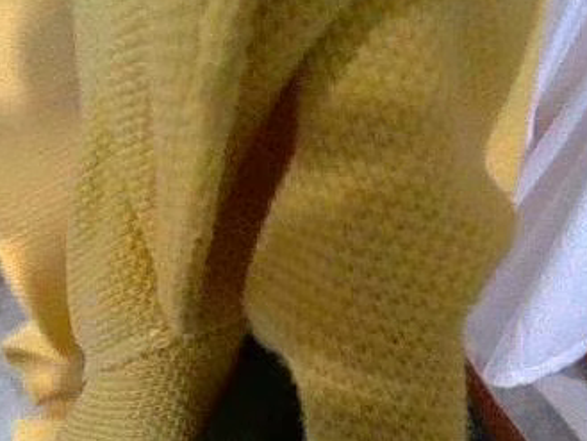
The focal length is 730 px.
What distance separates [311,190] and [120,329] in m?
0.031

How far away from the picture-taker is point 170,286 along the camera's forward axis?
0.069 meters

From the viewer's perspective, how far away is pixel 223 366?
75 mm

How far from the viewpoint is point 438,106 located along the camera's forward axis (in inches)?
2.23

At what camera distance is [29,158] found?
0.355 feet

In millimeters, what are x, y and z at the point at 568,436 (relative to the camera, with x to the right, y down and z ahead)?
(358, 282, 931)

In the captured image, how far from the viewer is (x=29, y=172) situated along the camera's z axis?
0.109 m

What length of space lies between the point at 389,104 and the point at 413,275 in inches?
0.52

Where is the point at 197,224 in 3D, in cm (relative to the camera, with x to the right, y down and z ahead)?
(-0.9, 0.0, 6.3)

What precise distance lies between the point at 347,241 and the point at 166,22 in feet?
0.073

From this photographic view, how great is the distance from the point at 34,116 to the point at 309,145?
64mm

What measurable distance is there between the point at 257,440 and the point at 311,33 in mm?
37

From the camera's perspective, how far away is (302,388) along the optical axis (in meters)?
0.059

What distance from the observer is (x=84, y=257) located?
0.079 metres

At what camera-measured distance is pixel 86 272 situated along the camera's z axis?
7.9 centimetres

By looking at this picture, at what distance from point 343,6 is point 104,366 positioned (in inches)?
1.89

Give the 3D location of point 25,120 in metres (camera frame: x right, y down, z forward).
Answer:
(-0.040, -0.015, 0.107)

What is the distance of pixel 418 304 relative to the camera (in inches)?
2.19
